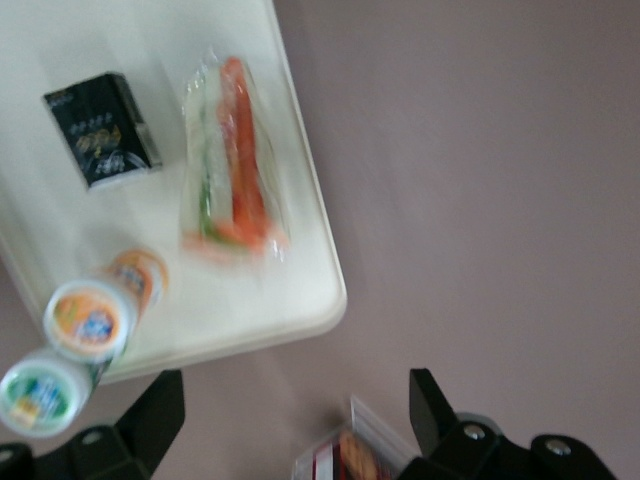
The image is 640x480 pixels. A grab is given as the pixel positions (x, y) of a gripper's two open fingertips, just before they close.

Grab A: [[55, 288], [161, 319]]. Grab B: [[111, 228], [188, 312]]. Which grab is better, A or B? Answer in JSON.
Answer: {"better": "A", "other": "slips"}

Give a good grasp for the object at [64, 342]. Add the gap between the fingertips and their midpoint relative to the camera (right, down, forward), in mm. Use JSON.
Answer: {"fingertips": [[70, 264], [151, 342]], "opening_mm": 81, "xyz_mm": [-158, 48, 284]}

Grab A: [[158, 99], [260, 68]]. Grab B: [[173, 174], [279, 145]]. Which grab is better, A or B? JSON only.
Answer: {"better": "B", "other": "slips"}

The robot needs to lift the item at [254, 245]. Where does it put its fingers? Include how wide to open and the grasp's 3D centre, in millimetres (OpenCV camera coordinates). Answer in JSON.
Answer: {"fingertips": [[179, 195], [277, 163]], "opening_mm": 76, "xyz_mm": [-70, -44, 279]}

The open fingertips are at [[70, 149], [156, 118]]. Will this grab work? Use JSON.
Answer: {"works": true}

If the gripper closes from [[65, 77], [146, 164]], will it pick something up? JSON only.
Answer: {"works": false, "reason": "finger_hits_object"}

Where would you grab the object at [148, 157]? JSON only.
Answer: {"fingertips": [[66, 154], [162, 117]]}

